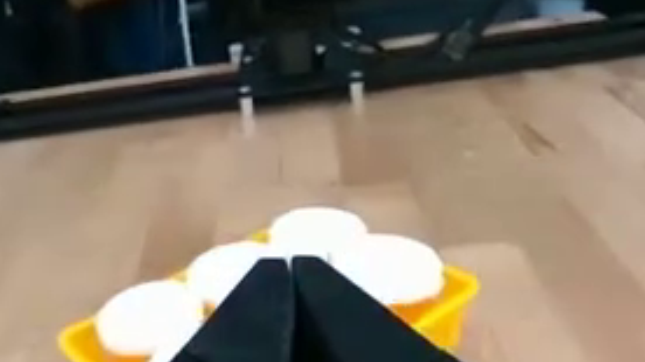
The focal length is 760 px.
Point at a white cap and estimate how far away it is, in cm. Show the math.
Position in the image: (155, 311)
Edges: (102, 340), (191, 293)
Size in pixels = √((191 − 102)² + (340 − 293)²) = 101 px
True size ≈ 4.2 cm
Depth = focal length × true size ÷ size in pixels = 760 × 4.2 ÷ 101 = 31.6 cm
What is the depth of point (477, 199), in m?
0.500
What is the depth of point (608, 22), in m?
0.734
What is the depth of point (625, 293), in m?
0.383
